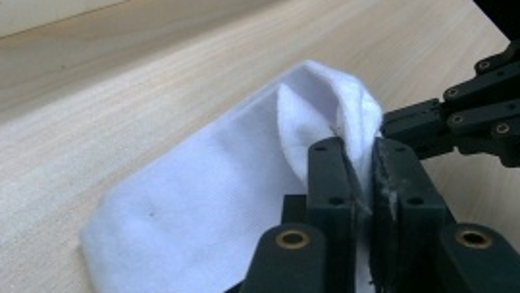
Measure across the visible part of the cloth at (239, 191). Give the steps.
Actual span ≈ 10.8 cm
Edges: (96, 287), (375, 101)
Span in pixels = sqrt((375 - 96)^2 + (287 - 101)^2) = 335 px
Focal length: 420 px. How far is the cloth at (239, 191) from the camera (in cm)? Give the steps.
Distance from the camera = focal length * actual span / span in pixels = 420 * 10.8 / 335 = 13.5 cm
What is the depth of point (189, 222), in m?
0.152
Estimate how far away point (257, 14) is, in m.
0.237
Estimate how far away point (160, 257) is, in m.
0.138
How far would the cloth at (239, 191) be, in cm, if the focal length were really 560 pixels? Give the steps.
Distance from the camera = focal length * actual span / span in pixels = 560 * 10.8 / 335 = 18.1 cm
